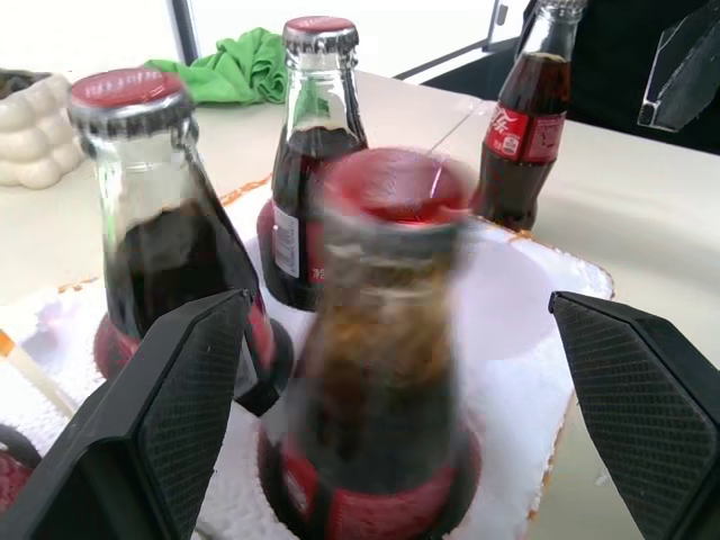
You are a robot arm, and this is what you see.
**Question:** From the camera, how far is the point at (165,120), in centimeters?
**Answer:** Around 11.8 centimeters.

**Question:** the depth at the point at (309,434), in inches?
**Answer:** Looks like 4.6 inches.

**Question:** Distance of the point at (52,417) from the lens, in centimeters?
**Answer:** About 14.5 centimeters.

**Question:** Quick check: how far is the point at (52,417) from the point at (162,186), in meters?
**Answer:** Roughly 0.087 meters in a straight line.

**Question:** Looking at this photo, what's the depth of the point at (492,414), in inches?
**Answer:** I'd say 6.0 inches.

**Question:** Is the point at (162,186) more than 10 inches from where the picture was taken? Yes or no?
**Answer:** No.

